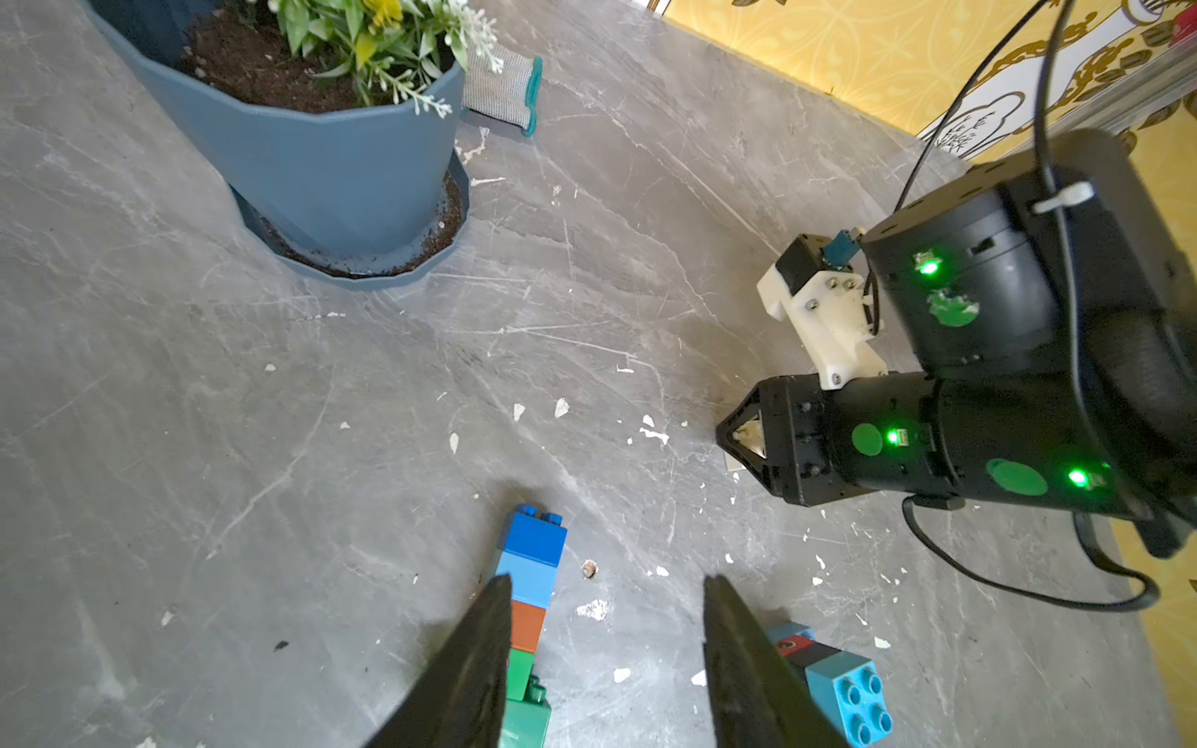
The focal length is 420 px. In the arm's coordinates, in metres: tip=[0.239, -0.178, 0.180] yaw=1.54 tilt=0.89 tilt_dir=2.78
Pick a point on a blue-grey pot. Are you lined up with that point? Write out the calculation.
Blue-grey pot: at (338, 175)
Going straight down, the gripper lands at: (499, 560)
Gap right in the picture ≈ -0.093 m
Gap up in the picture ≈ 0.149 m
Picture right, in the arm's axes = (cos(yaw), sin(yaw)) = (cos(1.54), sin(1.54)) = (0.031, 1.000)
Picture up, in the arm's axes = (-sin(yaw), cos(yaw)) = (-1.000, 0.031)
Move = gap right × picture right + gap up × picture up = -0.093 × (0.031, 1.000) + 0.149 × (-1.000, 0.031) = (-0.152, -0.088) m
Goal = tip + move = (0.239, -0.178) + (-0.152, -0.088) = (0.087, -0.266) m
Length of the move = √((-0.152)² + (-0.088)²) = 0.176 m
Lined up (within 0.02 m)? 0.176 ≥ 0.02, so no
